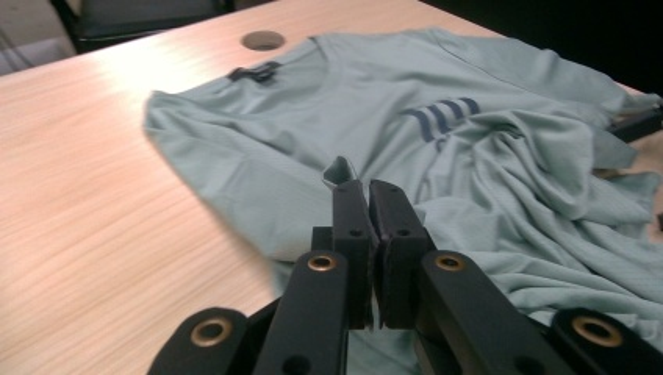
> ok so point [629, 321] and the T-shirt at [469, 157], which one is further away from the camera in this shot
The T-shirt at [469, 157].
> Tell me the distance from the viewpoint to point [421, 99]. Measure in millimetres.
316 millimetres.
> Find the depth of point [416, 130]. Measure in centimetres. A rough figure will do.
28 centimetres.
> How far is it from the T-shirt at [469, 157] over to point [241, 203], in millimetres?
176 millimetres.
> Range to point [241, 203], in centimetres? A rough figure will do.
22 centimetres.
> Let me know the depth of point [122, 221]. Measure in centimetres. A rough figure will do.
22 centimetres.
